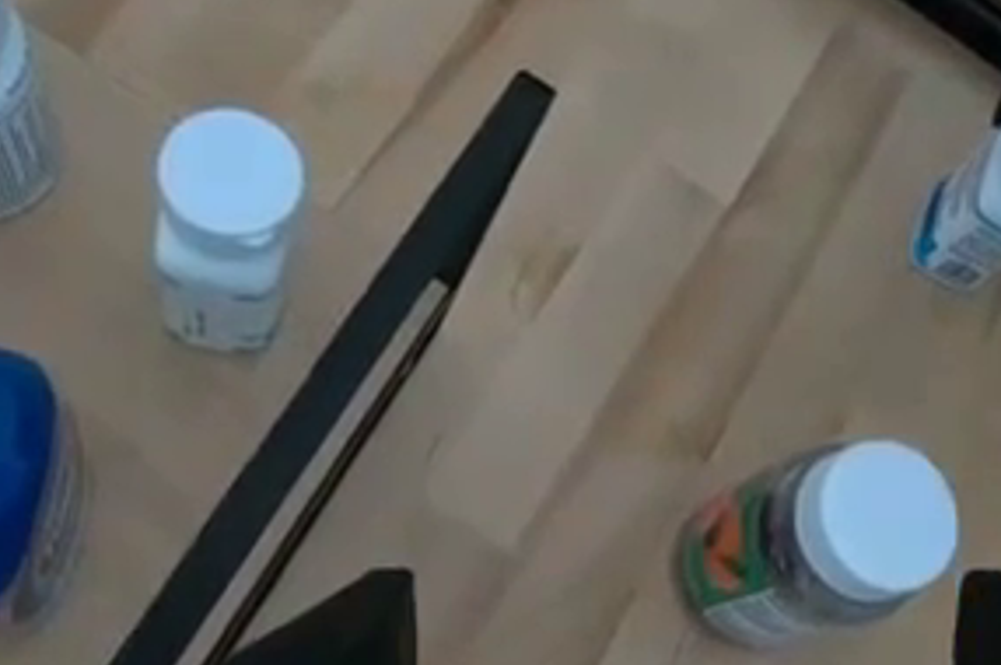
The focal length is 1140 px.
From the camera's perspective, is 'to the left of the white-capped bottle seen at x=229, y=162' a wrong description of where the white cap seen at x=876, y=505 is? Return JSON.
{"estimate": "yes"}

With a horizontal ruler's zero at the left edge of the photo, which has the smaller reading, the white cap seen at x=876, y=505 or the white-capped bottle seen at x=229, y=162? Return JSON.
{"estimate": "the white-capped bottle"}

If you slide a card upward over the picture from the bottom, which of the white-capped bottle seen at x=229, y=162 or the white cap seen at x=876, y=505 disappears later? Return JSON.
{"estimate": "the white-capped bottle"}

